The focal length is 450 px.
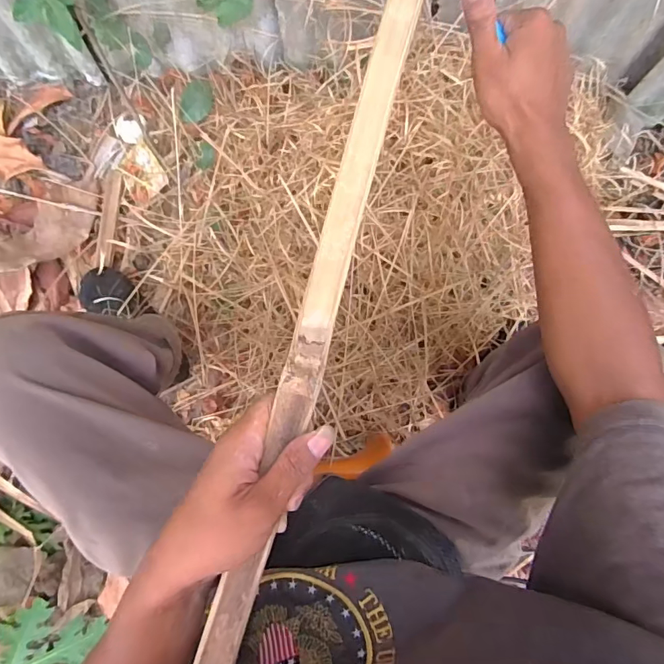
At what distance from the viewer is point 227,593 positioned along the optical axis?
0.277 metres

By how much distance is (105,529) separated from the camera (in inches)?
16.06

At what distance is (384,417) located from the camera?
760mm

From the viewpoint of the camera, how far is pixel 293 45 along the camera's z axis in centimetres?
84.4

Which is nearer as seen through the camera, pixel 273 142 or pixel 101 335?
pixel 101 335

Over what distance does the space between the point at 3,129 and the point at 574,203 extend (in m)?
0.996

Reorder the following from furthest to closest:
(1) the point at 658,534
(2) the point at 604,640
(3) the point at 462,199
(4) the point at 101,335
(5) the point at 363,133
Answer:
1. (3) the point at 462,199
2. (4) the point at 101,335
3. (5) the point at 363,133
4. (1) the point at 658,534
5. (2) the point at 604,640

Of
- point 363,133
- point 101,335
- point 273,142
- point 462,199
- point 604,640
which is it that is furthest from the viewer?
point 273,142

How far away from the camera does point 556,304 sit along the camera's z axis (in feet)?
1.208

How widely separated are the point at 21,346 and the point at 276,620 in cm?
30.9

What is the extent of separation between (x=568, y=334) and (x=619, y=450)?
101 mm

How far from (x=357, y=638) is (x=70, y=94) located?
1034 millimetres

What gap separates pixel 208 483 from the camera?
259 millimetres

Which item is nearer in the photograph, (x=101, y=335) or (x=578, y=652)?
(x=578, y=652)

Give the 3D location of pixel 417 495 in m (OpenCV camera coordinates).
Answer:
(0.095, 0.182, 0.488)

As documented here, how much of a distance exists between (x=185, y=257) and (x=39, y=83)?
1.502 ft

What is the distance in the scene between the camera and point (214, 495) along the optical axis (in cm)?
25.6

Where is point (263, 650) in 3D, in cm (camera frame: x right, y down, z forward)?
(-5.6, 26.4, 36.2)

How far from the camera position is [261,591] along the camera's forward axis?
0.382 metres

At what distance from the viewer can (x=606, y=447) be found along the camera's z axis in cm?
30.4

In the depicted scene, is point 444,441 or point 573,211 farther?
point 444,441

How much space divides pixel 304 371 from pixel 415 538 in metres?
0.238

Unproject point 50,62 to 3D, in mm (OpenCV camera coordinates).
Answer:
(-519, -496, 865)
